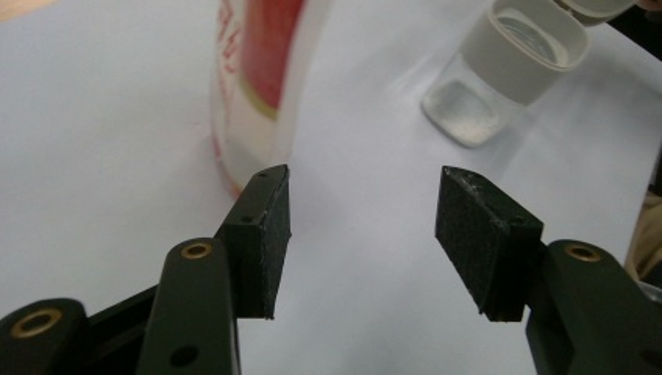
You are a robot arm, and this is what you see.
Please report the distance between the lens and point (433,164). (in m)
About 0.293 m
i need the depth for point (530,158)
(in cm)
About 32.4 cm
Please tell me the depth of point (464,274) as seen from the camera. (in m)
About 0.090 m
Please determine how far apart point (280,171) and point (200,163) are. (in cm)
About 15.8 cm
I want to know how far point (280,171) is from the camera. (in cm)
About 10.6 cm
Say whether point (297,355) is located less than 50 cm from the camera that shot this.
Yes
